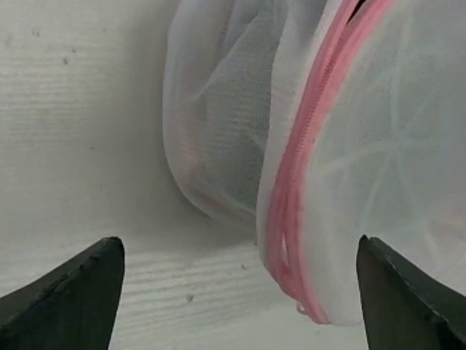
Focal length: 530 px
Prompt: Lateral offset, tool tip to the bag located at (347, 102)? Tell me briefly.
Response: For the bag: 3.2 cm to the right.

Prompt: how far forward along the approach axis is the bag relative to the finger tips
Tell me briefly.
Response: Roughly 5.0 cm.

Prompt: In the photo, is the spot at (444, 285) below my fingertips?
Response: Yes.

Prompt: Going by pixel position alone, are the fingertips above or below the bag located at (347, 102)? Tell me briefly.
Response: The fingertips appear below the bag located at (347, 102) in the photo.

